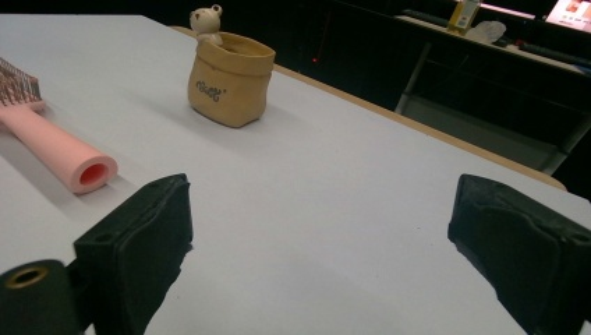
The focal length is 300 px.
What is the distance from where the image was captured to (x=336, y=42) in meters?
1.85

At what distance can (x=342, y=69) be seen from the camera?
1870 mm

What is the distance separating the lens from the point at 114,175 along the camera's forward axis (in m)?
0.21

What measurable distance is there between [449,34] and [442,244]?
1.01 metres

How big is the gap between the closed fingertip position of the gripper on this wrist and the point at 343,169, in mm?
191

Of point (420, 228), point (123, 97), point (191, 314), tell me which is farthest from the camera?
point (123, 97)

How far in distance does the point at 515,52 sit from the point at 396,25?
15.97 inches

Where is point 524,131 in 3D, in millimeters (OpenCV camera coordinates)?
(1135, -175, 1484)

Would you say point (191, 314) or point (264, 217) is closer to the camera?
point (191, 314)

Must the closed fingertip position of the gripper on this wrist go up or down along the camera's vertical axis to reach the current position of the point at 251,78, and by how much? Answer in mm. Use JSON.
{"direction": "up", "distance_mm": 93}

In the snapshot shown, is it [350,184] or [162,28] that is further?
[162,28]

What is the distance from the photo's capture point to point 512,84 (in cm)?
144.6

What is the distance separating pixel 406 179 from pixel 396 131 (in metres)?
0.12

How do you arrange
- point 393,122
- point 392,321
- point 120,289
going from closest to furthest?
point 120,289, point 392,321, point 393,122

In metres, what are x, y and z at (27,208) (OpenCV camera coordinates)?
(-0.162, 0.025, 0.182)

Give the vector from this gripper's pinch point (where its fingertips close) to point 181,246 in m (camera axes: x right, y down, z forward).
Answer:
(-0.040, 0.015, -0.029)

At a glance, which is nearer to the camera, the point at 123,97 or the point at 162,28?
the point at 123,97

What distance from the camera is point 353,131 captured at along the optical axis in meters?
0.38

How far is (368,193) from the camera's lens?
27.6 centimetres

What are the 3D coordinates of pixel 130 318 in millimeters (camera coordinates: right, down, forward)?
(-33, 31, 61)

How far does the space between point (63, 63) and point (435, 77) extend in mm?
1614

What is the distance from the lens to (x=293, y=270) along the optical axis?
0.19 meters

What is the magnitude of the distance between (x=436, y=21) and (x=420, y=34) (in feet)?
1.25

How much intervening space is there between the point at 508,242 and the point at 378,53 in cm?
177.9

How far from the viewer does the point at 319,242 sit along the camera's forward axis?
0.699ft

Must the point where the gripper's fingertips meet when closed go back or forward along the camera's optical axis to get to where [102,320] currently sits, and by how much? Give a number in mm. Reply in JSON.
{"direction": "back", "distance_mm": 52}

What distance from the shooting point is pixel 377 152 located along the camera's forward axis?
13.66 inches
